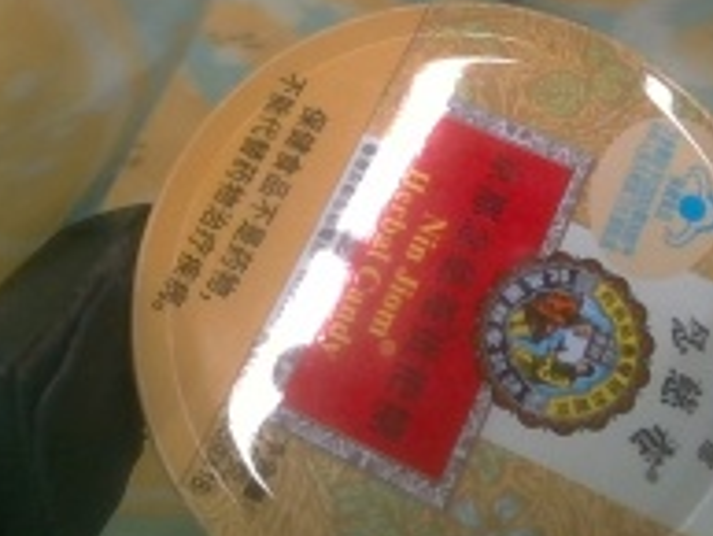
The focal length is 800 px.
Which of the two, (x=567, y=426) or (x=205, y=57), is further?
(x=205, y=57)

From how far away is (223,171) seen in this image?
0.256 feet

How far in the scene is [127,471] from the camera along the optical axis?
8.3 centimetres

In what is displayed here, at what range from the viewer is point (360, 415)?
72 mm

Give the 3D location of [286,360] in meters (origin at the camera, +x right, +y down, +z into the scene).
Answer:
(-0.006, 0.008, 0.074)

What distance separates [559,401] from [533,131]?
0.03 metres

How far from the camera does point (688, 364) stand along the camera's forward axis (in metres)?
0.07

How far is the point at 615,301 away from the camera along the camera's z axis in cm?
7.4

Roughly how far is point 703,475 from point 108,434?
0.06 m

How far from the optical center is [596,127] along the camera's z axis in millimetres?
77

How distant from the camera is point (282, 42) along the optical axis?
0.20 metres

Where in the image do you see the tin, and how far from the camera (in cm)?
(467, 323), 7.4 cm

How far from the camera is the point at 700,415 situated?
0.235 feet

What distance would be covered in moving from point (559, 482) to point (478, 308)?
16 mm

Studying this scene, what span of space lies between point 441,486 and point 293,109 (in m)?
0.04

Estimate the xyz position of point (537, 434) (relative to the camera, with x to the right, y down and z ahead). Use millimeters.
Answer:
(16, 14, 71)

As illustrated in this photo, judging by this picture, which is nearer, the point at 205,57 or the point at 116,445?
the point at 116,445
